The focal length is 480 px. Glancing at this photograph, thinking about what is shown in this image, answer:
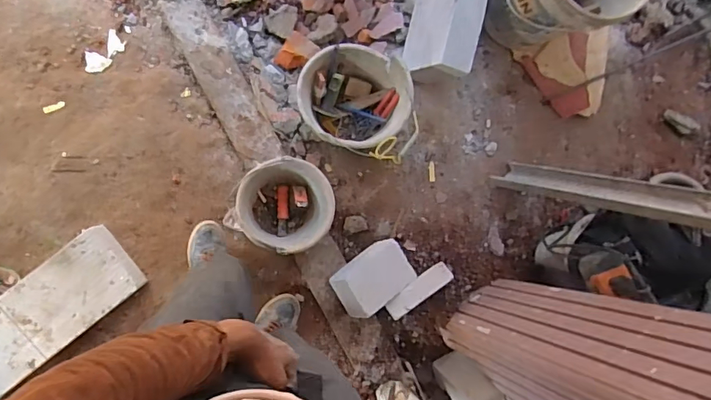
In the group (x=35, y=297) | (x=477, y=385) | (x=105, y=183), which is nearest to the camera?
(x=35, y=297)

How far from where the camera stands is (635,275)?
1.075 meters

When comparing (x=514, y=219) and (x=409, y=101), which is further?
(x=514, y=219)

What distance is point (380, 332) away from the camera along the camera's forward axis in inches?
55.10

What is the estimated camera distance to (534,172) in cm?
144.6

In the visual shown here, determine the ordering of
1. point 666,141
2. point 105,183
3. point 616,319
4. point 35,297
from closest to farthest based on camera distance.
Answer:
point 616,319 → point 35,297 → point 105,183 → point 666,141

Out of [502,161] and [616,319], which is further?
[502,161]

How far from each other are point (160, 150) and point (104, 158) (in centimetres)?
15.5

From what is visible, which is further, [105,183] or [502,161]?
[502,161]

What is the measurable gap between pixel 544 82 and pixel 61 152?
4.723 ft

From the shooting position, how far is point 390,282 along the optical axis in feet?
4.320

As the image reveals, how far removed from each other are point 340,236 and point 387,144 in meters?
0.335

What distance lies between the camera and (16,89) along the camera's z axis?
4.080ft

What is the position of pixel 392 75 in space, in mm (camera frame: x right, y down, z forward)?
(91, -331, 1302)

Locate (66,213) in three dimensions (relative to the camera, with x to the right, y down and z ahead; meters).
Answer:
(-0.800, 0.037, 1.221)

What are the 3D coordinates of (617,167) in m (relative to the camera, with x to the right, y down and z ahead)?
(0.830, -0.101, 1.669)

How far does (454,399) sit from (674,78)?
1.251m

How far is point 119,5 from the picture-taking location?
132.0cm

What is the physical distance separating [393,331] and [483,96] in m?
0.774

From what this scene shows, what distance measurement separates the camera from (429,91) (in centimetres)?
154.2

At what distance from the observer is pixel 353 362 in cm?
138.8

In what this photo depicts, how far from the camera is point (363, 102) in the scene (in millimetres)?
1375

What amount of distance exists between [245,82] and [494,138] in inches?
30.59
